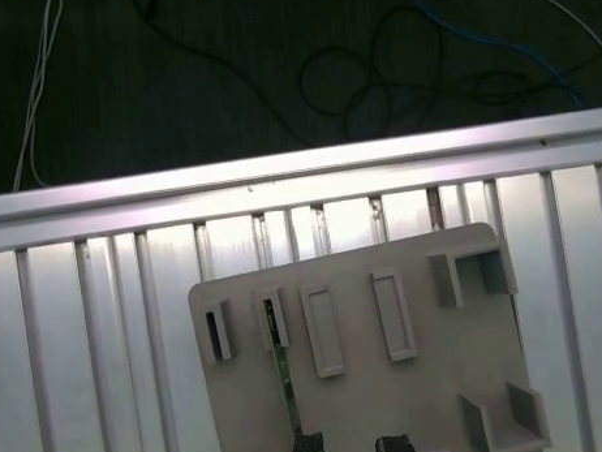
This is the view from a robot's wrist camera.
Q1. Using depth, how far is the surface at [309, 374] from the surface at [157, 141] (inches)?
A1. 37.8

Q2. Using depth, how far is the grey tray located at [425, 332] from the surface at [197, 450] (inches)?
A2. 6.7

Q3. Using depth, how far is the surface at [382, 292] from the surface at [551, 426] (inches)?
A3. 5.9

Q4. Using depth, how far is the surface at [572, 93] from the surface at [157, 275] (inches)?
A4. 46.0

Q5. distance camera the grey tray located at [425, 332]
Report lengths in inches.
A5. 13.1

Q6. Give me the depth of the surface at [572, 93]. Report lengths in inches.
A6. 46.9

